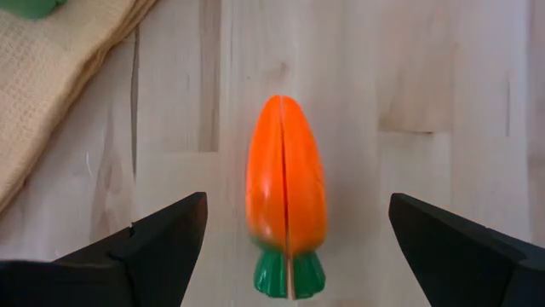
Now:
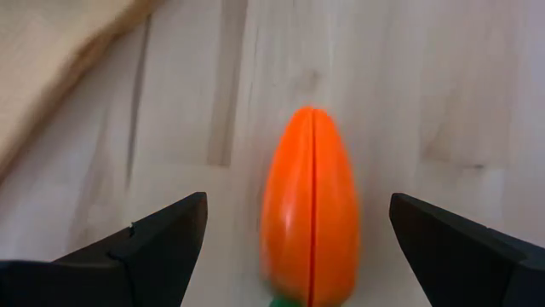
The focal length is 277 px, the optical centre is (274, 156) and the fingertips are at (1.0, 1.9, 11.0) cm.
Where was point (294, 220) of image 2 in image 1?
[271, 192]
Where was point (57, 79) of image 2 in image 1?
[66, 92]
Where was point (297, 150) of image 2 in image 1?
[270, 133]
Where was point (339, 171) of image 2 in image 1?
[305, 149]
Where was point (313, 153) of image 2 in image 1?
[283, 136]
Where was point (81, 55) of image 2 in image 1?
[84, 70]
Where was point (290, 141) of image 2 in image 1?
[264, 125]
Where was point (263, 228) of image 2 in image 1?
[248, 201]
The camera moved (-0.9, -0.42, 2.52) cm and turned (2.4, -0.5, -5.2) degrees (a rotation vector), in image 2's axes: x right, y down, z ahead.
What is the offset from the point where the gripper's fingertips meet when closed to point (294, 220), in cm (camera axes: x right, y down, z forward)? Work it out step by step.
In image 1: (271, 192)
Lens distortion: small
With the camera's turn undone = (271, 192) rotated by (-2.4, 0.5, 5.2) degrees = (270, 204)
Shift in x = 270 - 294 = -24 px
Pixels from centre = 270 - 274 = -4 px
Depth = (focal length * move right - pixels from centre * move ahead) / shift = (277 * (-0.9) - (-4) * 2.52) / (-24) = (-249.3 - (-10.08)) / (-24) = -239.22 / (-24) = 10.0 cm
Right of the camera = (x - centre x) * depth / focal length = (294 - 274) * 10.0 / 277 = 0.7 cm
Down from the camera = (y - centre y) * depth / focal length = (220 - 156) * 10.0 / 277 = 2.3 cm
Offset = (right, down, depth) - fingertips = (0.7, 2.3, 10.0) - (1.0, 1.9, 11.0) = (-0.3, 0.4, -1.0) cm
Between the fingers? yes
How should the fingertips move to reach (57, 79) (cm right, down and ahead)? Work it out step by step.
In image 1: (66, 92)
Lens distortion: small
With the camera's turn undone = (66, 92) rotated by (-2.4, 0.5, 5.2) degrees = (78, 86)
Shift in x = 78 - 57 = 21 px
Pixels from centre = 78 - 274 = -196 px
Depth = (focal length * move right - pixels from centre * move ahead) / shift = (277 * (-0.9) - (-196) * 2.52) / 21 = (-249.3 - (-493.92)) / 21 = 244.62 / 21 = 11.6 cm
Right of the camera = (x - centre x) * depth / focal length = (57 - 274) * 11.6 / 277 = -9.1 cm
Down from the camera = (y - centre y) * depth / focal length = (79 - 156) * 11.6 / 277 = -3.2 cm
Offset = (right, down, depth) - fingertips = (-9.1, -3.2, 11.6) - (1.0, 1.9, 11.0) = (-10.1, -5.1, 0.6) cm
Between the fingers? no
